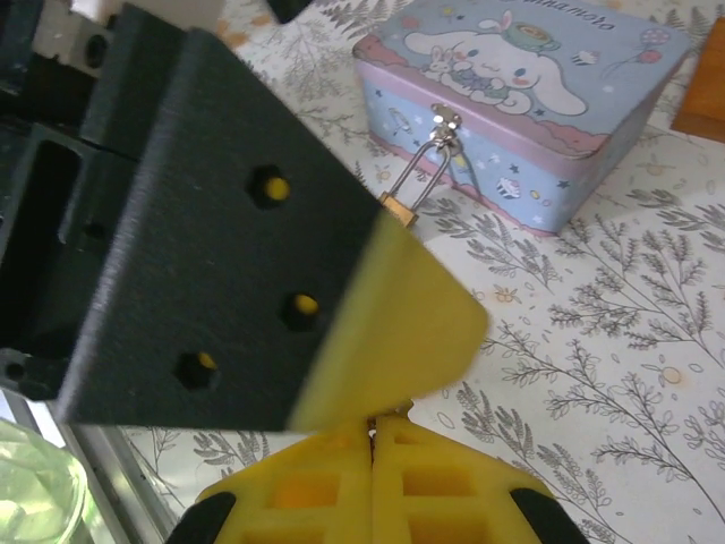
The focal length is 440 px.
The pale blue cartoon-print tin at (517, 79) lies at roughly 10.3 in from the camera.
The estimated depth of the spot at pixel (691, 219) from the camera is 11.1 in.
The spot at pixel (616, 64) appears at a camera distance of 10.0 in.
